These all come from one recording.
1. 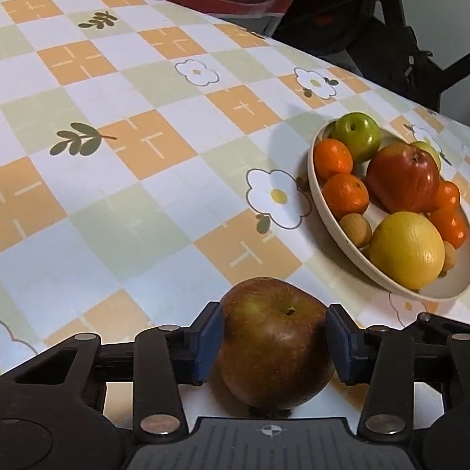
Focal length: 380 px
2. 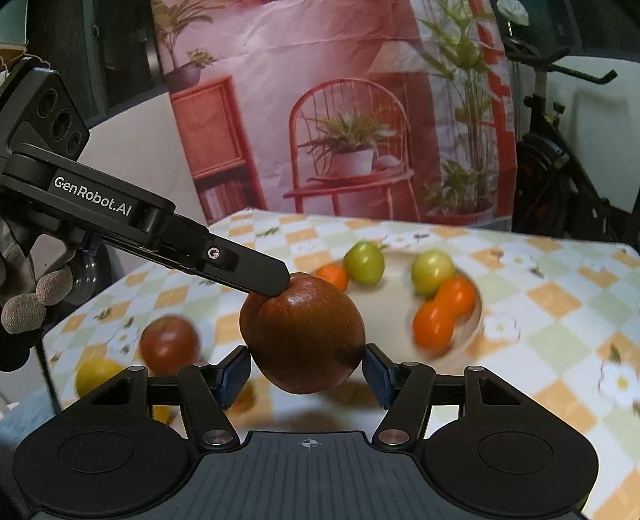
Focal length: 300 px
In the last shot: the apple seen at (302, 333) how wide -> roughly 52 millimeters
